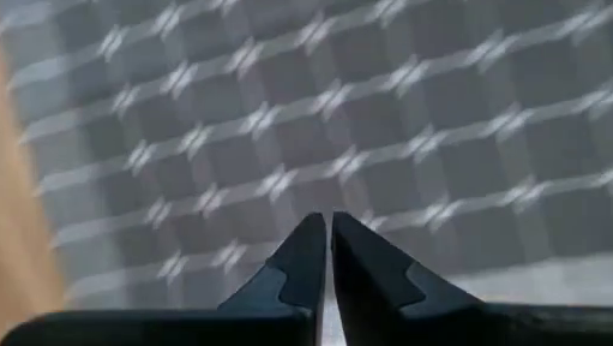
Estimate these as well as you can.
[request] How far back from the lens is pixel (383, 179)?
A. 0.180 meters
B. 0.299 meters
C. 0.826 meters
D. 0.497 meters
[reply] A.
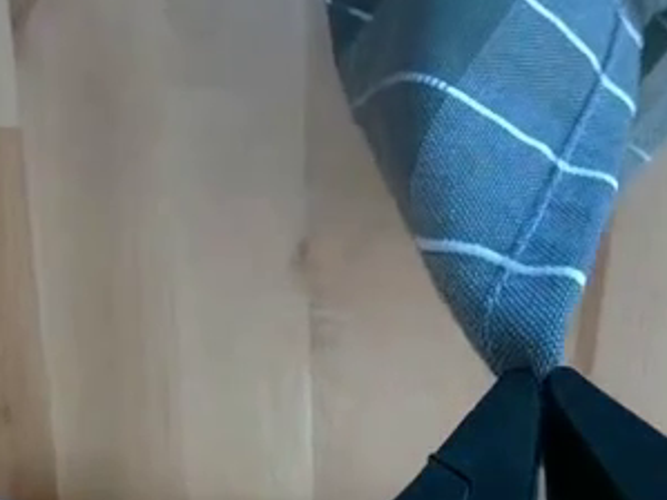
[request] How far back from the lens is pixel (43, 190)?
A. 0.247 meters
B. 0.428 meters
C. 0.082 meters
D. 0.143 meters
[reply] A.
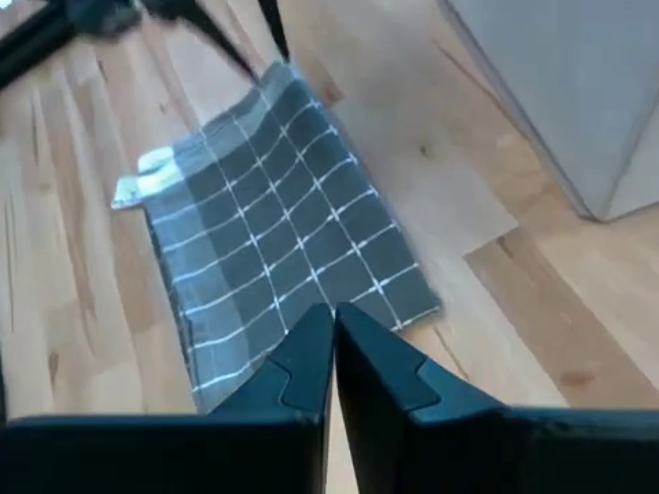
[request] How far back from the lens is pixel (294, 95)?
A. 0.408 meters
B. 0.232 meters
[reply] A.
